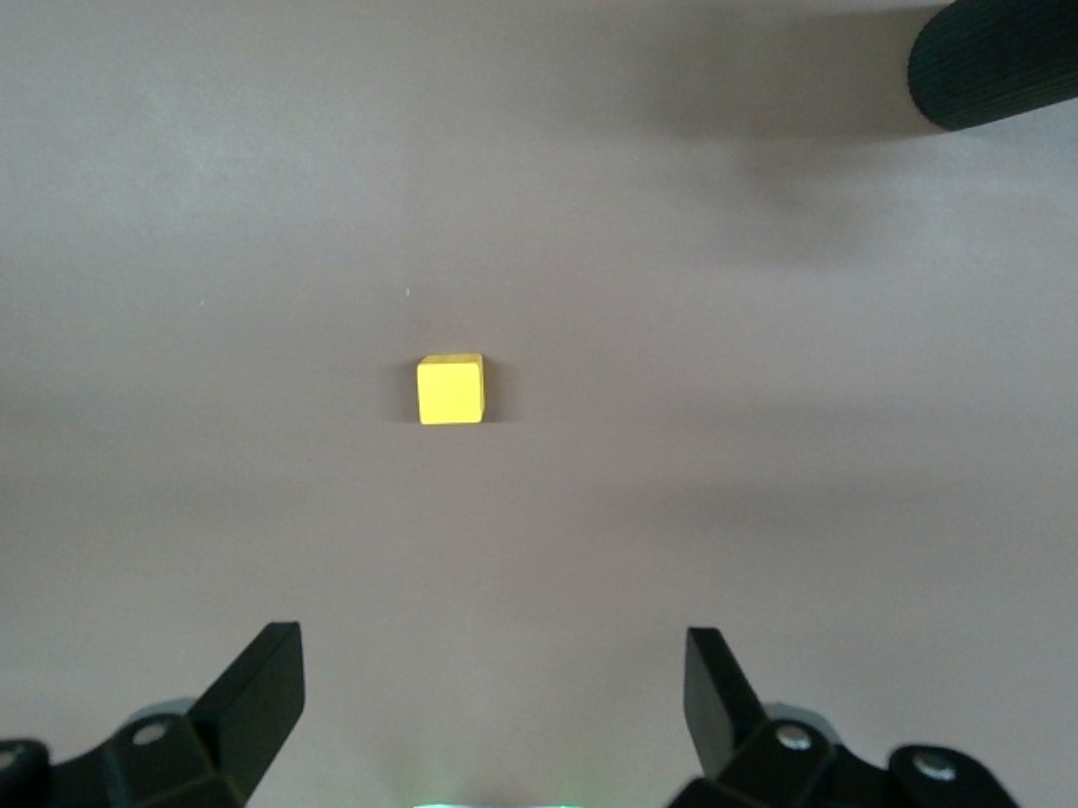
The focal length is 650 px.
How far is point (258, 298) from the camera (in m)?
0.546
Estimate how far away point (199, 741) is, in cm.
11.1
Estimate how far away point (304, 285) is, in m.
0.545
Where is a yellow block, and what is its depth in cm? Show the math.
Location: (447, 377)
Edges: (451, 356), (451, 423)
Size in the image = 423 - 356 = 67 px
Actual size ≈ 5.4 cm
Depth = focal length * actual size / size in the image = 650 * 5.4 / 67 = 52.4 cm
